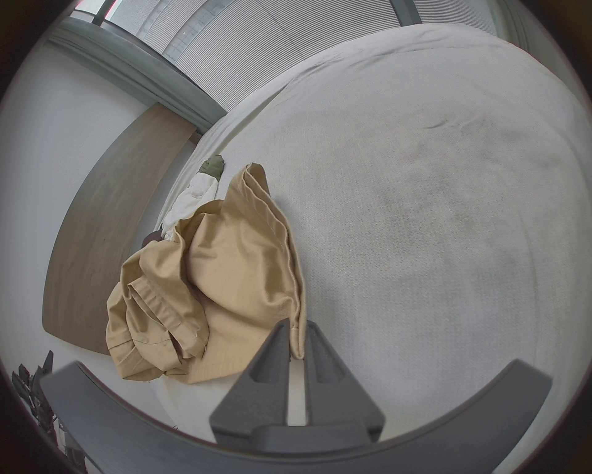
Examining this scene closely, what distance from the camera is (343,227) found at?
12.8 cm

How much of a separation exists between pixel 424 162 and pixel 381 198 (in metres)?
0.052

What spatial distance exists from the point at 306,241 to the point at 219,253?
0.278 ft

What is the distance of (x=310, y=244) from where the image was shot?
0.140 m

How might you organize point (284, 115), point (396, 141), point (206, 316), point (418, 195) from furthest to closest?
point (284, 115)
point (206, 316)
point (396, 141)
point (418, 195)

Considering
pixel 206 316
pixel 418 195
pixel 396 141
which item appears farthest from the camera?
pixel 206 316

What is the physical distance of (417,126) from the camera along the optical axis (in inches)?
4.52

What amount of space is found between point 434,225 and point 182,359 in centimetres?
28.6

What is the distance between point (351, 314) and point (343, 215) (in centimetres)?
7.8

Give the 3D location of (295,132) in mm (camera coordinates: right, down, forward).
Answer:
(1, -166, 227)

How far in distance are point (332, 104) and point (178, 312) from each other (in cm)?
35.0

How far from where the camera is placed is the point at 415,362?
0.066m

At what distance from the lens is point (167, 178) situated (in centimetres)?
78.9

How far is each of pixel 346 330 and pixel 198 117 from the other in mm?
1409

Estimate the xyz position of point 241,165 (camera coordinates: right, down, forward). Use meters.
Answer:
(-0.106, -0.143, 0.292)

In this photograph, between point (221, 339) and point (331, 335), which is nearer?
point (331, 335)

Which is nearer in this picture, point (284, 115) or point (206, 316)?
point (206, 316)

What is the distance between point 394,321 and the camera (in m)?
0.083

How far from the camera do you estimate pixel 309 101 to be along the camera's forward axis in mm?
254

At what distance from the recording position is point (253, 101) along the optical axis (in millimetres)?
560

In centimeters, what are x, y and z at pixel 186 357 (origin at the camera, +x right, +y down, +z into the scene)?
(-12.7, 14.1, 13.7)

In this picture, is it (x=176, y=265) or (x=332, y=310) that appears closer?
(x=332, y=310)

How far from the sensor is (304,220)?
0.503 ft
